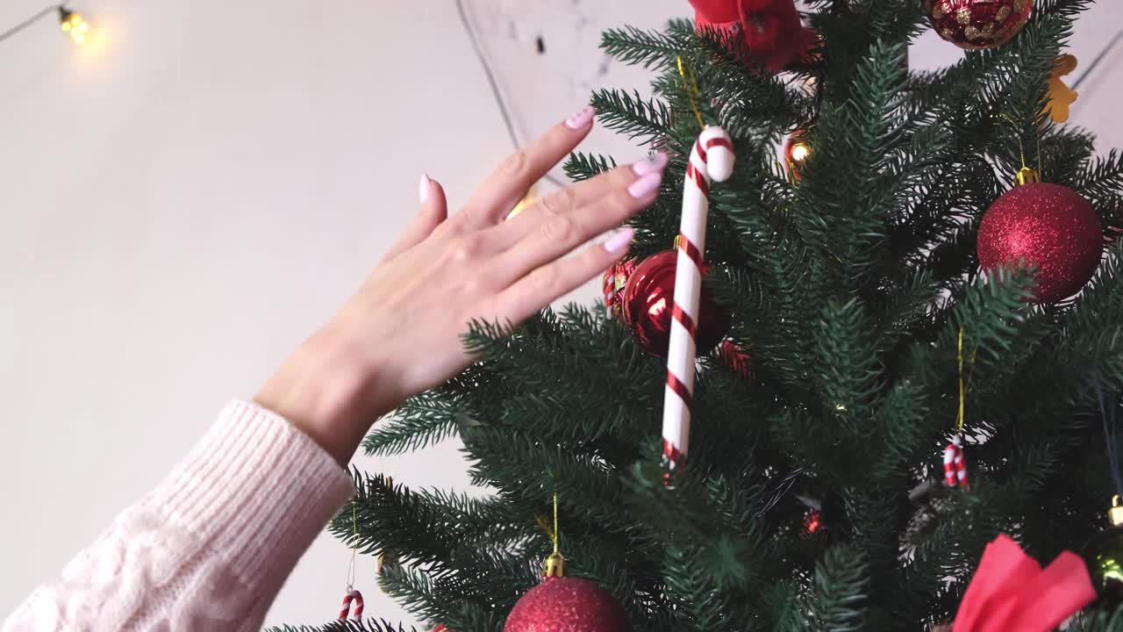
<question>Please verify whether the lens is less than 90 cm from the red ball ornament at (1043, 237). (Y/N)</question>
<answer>Y.</answer>
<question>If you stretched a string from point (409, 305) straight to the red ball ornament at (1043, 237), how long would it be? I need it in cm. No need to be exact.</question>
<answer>My estimate is 31 cm.</answer>
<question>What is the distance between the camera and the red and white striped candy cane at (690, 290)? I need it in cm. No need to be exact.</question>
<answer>Somewhere near 52 cm.</answer>
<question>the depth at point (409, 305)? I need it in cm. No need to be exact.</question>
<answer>Depth: 60 cm.</answer>
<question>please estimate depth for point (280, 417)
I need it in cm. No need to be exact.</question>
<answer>Its depth is about 56 cm.</answer>
